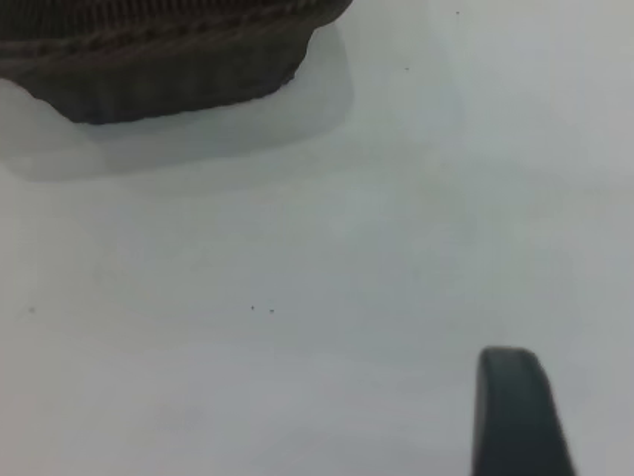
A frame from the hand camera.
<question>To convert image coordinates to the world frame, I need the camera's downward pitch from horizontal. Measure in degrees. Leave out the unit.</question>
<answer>62</answer>
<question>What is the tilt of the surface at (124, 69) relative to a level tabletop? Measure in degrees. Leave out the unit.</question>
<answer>69</answer>
